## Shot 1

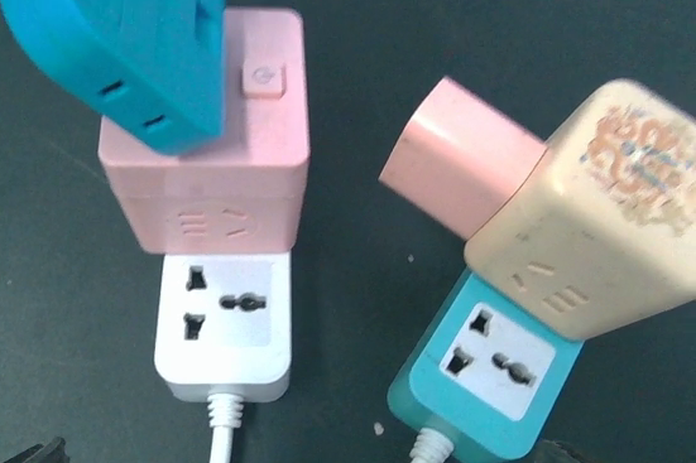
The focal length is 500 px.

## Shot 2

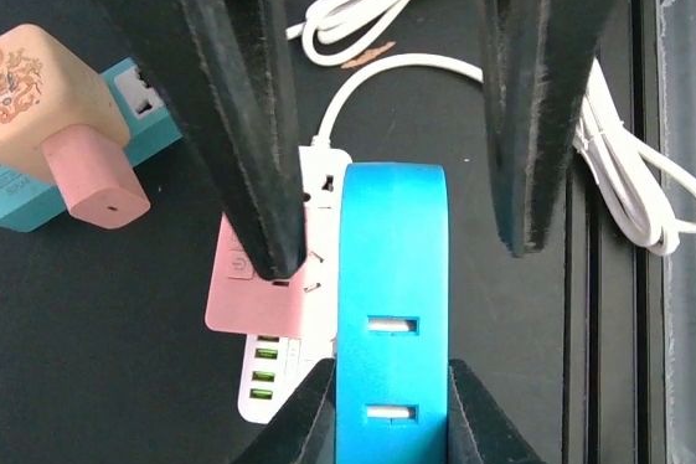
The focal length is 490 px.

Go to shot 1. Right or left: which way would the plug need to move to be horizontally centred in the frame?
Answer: Left
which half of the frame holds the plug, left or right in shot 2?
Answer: Left
